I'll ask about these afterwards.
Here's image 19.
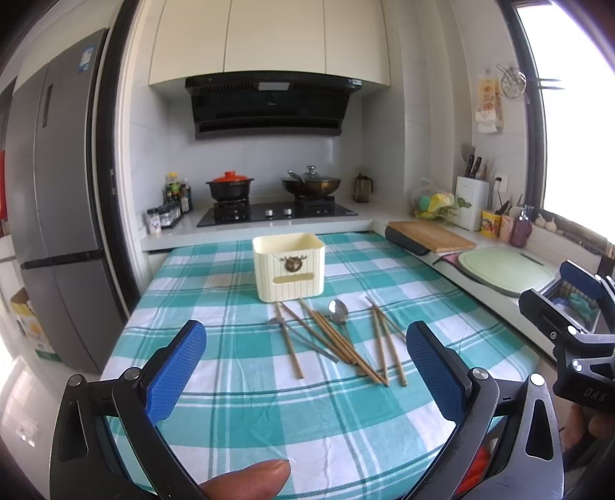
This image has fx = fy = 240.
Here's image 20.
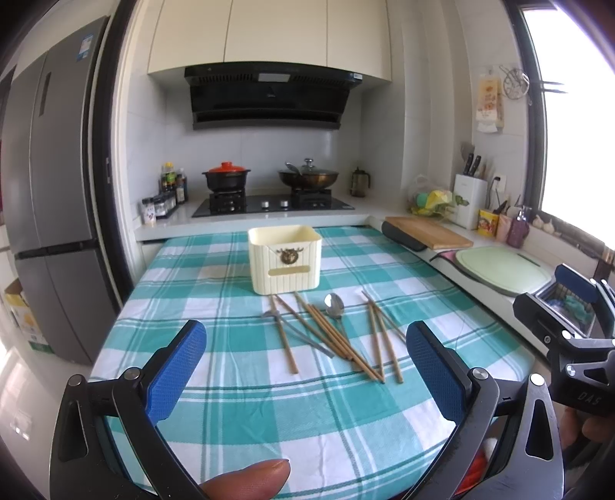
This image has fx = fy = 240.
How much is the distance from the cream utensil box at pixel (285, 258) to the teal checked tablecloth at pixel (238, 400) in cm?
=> 31.0cm.
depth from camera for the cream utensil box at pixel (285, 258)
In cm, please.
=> 51.4cm.
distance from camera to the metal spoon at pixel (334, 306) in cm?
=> 48.5cm.
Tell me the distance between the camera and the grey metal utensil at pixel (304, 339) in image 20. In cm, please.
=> 41.1cm.
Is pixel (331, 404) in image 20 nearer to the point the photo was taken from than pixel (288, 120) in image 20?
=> Yes.
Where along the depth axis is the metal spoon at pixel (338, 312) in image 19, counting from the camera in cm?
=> 48.8cm.
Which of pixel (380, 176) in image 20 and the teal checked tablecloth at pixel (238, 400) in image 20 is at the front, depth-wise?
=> The teal checked tablecloth at pixel (238, 400) in image 20.
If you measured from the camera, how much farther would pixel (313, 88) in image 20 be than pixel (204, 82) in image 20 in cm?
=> 19.9cm.
